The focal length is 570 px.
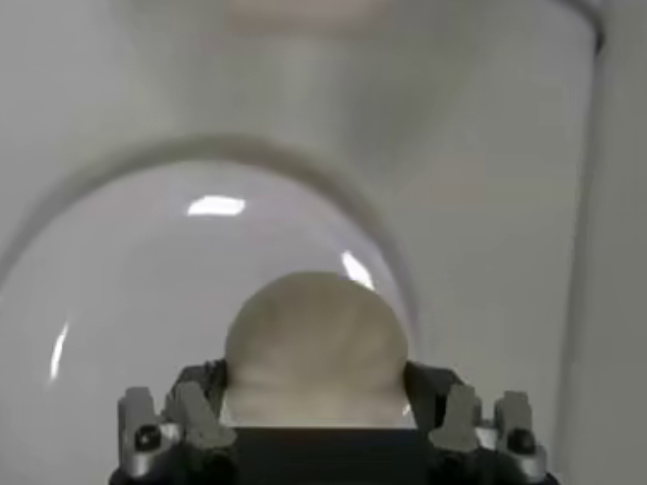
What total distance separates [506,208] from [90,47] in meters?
0.343

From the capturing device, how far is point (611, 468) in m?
0.475

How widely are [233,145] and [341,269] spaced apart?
0.401 ft

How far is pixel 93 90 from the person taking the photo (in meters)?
0.386

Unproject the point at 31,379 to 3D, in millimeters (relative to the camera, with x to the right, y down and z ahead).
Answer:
(-196, 92, 365)

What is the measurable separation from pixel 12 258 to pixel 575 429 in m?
0.465

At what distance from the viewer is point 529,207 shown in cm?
47.6

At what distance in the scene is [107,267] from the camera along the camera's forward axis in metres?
0.382

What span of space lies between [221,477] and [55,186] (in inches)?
12.05

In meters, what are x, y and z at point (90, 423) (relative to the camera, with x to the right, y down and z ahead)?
(-0.163, 0.126, 0.381)

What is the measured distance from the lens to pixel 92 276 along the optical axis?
37.8 cm

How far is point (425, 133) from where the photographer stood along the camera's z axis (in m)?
0.451

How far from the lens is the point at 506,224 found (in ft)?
1.545

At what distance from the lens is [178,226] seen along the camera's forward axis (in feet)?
1.294

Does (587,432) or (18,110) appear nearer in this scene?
(18,110)

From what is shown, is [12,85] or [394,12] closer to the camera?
[12,85]

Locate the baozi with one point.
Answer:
(312, 349)

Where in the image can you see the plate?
(93, 353)

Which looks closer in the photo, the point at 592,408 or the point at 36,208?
the point at 36,208
